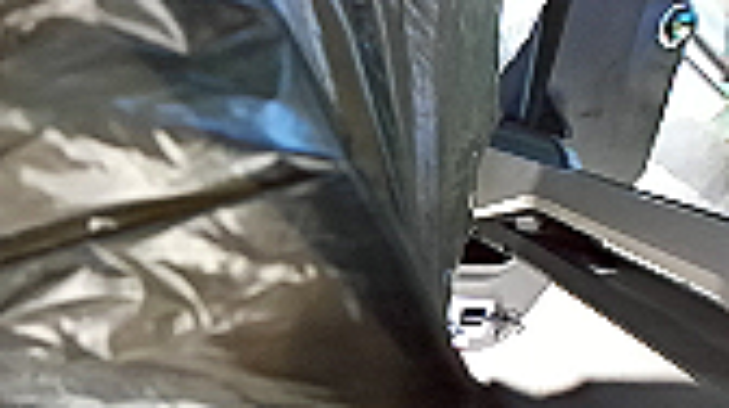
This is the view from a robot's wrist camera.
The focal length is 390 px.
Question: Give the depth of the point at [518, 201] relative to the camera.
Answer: 28.5 cm.

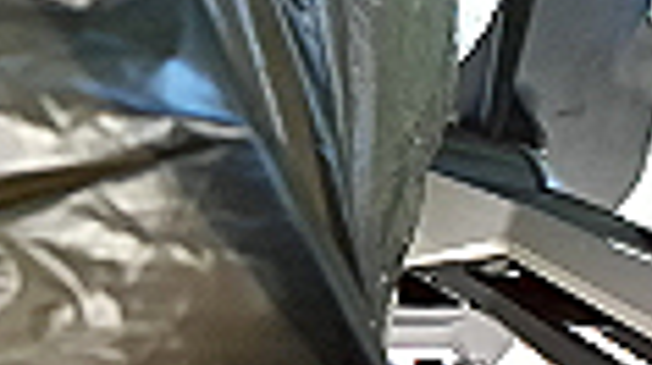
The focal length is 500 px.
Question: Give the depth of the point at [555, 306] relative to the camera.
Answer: 29.6 cm.

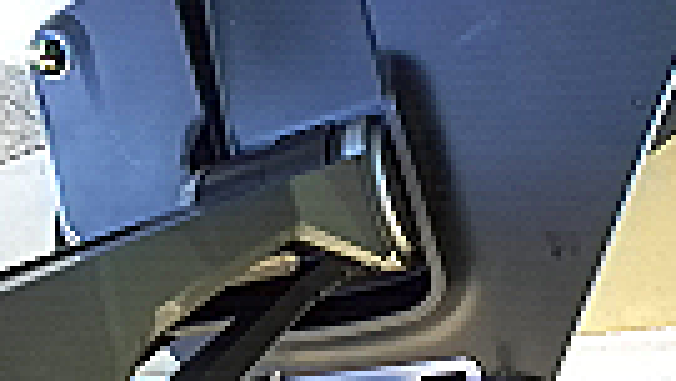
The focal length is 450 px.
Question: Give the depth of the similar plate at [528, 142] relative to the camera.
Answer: 34.9 cm.

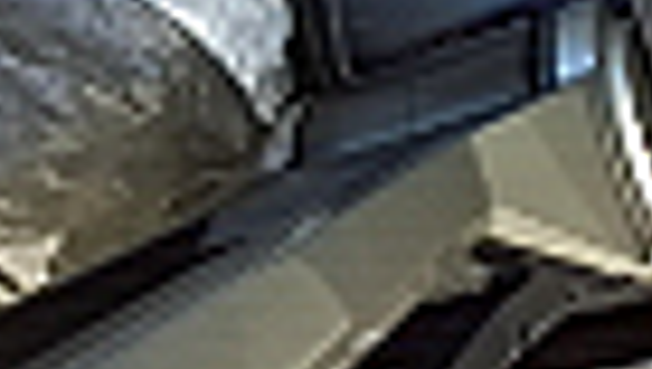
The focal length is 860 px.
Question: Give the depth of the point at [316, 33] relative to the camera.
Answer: 51.3 cm.

